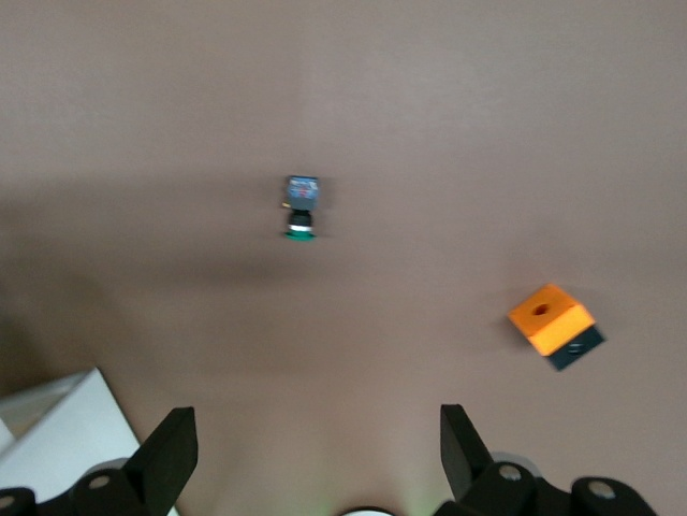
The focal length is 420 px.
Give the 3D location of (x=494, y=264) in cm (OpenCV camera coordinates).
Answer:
(20.0, 0.7, 55.8)

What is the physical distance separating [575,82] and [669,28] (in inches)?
4.40

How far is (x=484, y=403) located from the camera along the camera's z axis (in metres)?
0.62

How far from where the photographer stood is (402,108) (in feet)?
1.64

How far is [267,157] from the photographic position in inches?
20.30

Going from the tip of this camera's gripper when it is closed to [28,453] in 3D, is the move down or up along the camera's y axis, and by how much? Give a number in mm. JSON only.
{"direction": "down", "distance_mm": 148}

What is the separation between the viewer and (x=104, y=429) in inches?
22.26

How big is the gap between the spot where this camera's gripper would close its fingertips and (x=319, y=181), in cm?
39.4

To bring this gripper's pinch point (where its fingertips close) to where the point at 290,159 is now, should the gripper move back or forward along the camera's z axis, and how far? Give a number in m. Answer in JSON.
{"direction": "forward", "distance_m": 0.352}

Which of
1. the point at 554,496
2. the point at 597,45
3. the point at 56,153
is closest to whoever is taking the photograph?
the point at 554,496

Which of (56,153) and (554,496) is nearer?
(554,496)

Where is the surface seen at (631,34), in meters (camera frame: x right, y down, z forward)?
(0.330, -0.259, 0.475)

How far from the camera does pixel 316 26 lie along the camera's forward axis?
47.2cm

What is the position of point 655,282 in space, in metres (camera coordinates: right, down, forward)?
(0.426, 0.031, 0.566)

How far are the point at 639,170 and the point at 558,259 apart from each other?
0.478ft

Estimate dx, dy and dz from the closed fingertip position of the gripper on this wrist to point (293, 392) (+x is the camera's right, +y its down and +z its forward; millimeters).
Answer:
(-67, 137, 451)

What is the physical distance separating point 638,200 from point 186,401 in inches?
27.03

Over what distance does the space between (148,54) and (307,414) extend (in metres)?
0.52

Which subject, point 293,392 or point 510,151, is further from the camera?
point 293,392

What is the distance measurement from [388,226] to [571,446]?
46.4 cm

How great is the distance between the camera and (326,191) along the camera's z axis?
1.733 feet

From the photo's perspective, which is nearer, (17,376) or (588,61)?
(588,61)

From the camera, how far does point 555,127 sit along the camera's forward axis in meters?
0.51

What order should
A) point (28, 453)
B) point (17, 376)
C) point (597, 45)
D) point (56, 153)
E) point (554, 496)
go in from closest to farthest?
point (554, 496) → point (28, 453) → point (597, 45) → point (56, 153) → point (17, 376)

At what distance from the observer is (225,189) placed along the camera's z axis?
1.728 ft

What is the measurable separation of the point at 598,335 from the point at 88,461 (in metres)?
0.66

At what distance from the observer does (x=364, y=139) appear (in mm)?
509
